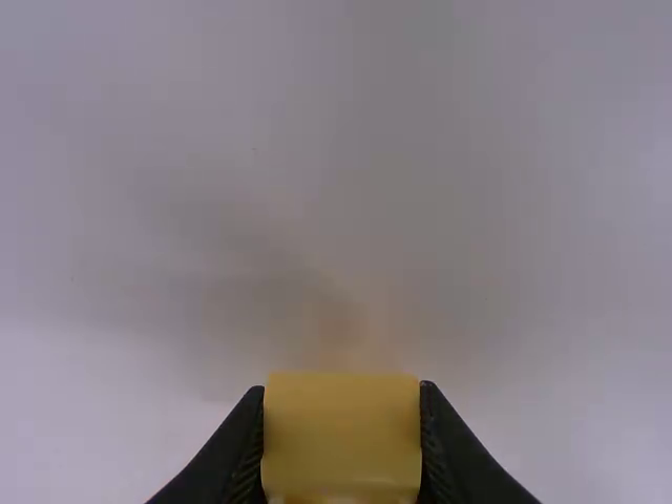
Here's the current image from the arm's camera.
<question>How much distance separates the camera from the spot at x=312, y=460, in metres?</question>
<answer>About 0.073 m from the camera.</answer>
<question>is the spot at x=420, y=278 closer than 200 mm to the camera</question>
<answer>Yes.</answer>
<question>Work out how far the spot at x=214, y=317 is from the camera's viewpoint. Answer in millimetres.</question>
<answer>The depth is 111 mm.</answer>
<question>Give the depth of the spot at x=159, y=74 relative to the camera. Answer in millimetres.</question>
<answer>Close to 80 mm.</answer>
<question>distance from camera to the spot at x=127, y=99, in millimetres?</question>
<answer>The depth is 83 mm.</answer>
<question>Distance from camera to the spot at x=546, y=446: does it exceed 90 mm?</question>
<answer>Yes.</answer>
